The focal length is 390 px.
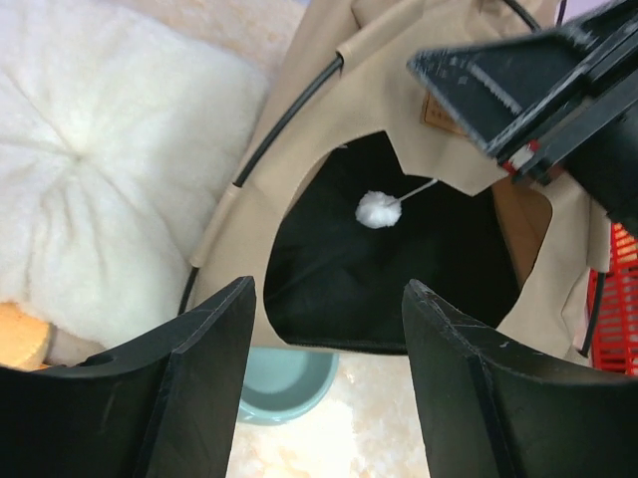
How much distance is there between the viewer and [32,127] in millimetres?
353

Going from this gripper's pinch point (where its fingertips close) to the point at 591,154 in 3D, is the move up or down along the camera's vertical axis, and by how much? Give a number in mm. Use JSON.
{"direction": "up", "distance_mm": 59}

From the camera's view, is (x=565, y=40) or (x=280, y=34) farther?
(x=280, y=34)

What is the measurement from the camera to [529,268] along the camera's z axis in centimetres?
34.8

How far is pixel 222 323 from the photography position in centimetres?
10.7

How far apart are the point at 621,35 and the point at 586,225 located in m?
0.21

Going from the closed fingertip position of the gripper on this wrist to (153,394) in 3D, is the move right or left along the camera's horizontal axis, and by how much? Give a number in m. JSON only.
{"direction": "left", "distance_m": 0.030}

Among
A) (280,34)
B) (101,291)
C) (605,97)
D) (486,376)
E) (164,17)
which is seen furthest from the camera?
(280,34)

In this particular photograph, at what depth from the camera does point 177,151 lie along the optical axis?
1.253ft

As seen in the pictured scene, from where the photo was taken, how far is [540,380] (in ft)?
0.17

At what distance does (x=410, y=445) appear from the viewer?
0.48 meters

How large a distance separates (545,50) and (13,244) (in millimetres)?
379

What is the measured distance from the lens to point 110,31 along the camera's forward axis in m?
0.38

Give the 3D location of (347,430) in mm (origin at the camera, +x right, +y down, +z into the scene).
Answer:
(28, 228, 461)

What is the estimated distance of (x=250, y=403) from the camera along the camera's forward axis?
388mm

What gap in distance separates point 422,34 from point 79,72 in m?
0.32

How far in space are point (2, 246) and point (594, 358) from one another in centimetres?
77.4

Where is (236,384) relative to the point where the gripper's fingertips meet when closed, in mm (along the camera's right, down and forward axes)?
(-28, 27, -27)

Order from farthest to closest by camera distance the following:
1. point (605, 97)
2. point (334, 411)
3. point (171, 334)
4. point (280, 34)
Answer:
1. point (280, 34)
2. point (334, 411)
3. point (605, 97)
4. point (171, 334)

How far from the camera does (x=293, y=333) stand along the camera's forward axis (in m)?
0.41

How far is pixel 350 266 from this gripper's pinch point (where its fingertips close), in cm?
31.0

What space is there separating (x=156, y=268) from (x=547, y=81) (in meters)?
0.32

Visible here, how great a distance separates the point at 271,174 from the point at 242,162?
2.6cm

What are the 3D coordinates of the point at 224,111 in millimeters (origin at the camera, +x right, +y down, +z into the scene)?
(-103, -134, 404)

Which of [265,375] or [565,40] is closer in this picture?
[565,40]

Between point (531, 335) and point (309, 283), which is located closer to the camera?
point (531, 335)

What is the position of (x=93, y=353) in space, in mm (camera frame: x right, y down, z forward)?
(-237, 116, 396)
